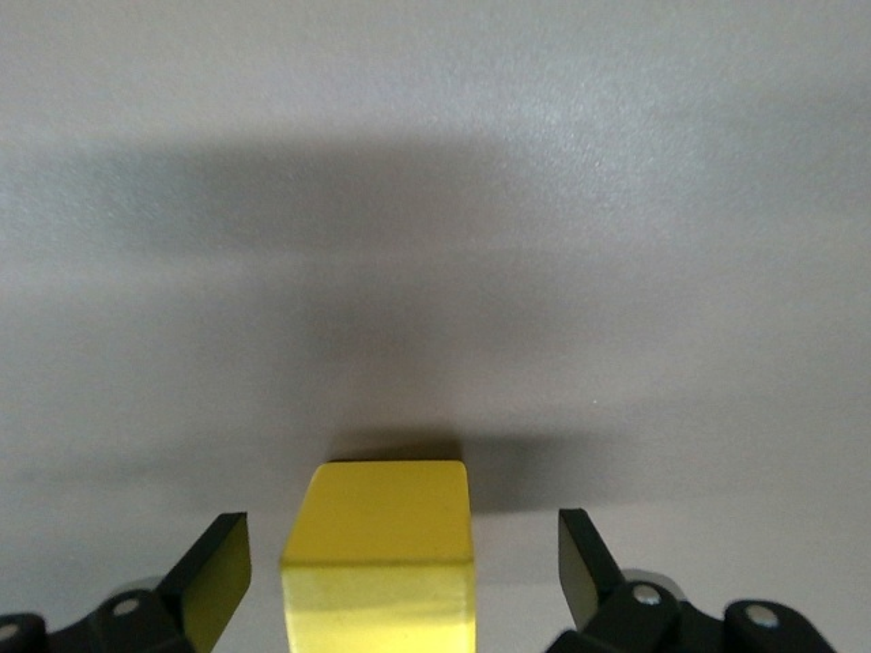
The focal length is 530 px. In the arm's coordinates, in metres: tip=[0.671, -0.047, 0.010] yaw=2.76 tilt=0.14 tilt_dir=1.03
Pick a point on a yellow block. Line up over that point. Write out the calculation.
Yellow block: pixel (381, 558)
Going straight down, the gripper lands at: (404, 520)
Offset right in the picture ≈ -0.004 m
Offset up in the picture ≈ 0.012 m (measured in the arm's xy plane; from this camera angle, the point appears below the landing spot)
Picture right, in the arm's axes = (cos(yaw), sin(yaw)) = (cos(2.76), sin(2.76)) = (-0.928, 0.372)
Picture up, in the arm's axes = (-sin(yaw), cos(yaw)) = (-0.372, -0.928)
Move = offset right * picture right + offset up * picture up = -0.004 * (-0.928, 0.372) + 0.012 * (-0.372, -0.928) = (-0.001, -0.013) m
New position = tip + move = (0.671, -0.047) + (-0.001, -0.013) = (0.670, -0.060) m
Distance to move = sqrt((-0.001)^2 + (-0.013)^2) = 0.013 m
Lined up already (within 0.02 m)? 0.013 < 0.02, so yes
